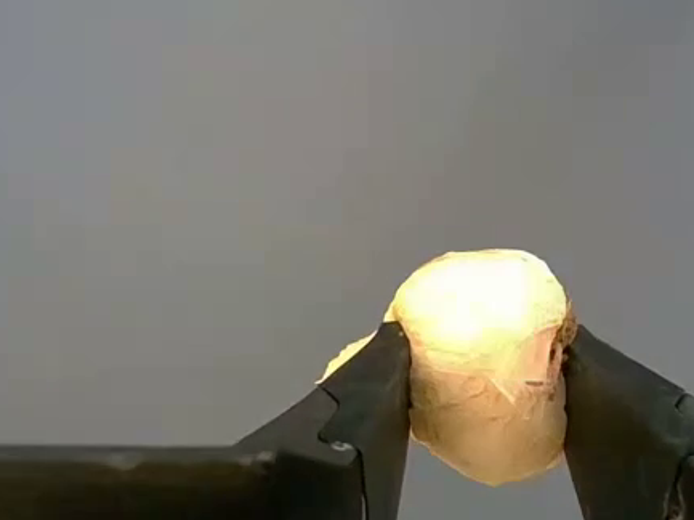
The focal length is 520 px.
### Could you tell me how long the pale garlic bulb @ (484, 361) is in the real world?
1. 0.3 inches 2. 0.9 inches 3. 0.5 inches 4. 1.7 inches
4.

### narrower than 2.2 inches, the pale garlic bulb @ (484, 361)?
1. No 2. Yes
2.

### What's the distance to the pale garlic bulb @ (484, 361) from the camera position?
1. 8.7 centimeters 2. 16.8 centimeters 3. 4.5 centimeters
1.

